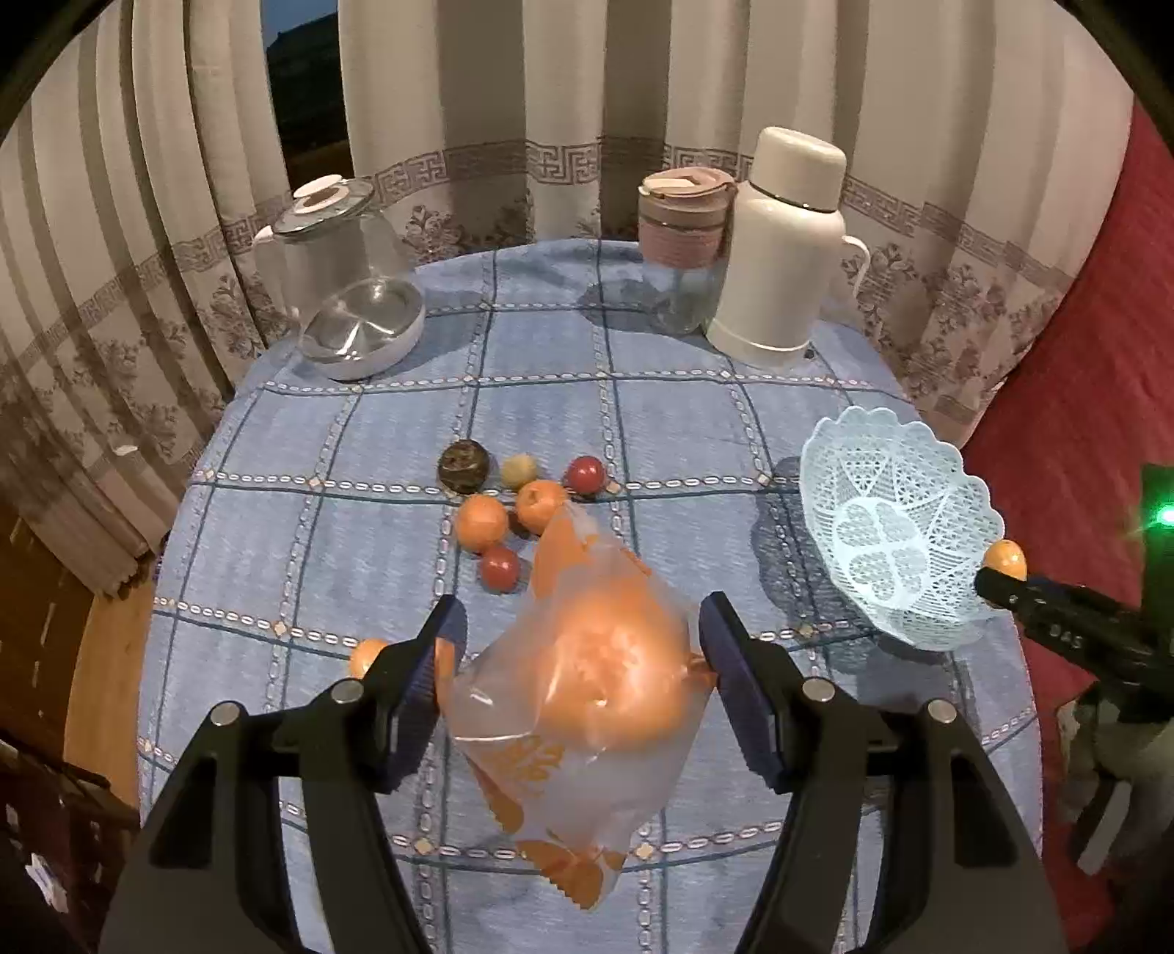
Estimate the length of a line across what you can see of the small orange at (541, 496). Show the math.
Actual span ~ 3.7 cm
Endpoints: (522, 523), (553, 481)
Span in the image = sqrt((553 - 522)**2 + (523 - 481)**2) = 52 px
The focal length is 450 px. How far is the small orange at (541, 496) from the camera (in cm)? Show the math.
Distance from the camera = focal length * actual span / span in the image = 450 * 3.7 / 52 = 32.0 cm
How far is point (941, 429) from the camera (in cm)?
82.1
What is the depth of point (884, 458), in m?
0.344
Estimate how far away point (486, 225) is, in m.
0.548
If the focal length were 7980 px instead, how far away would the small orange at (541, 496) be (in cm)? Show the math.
Distance from the camera = focal length * actual span / span in the image = 7980 * 3.7 / 52 = 567.8 cm
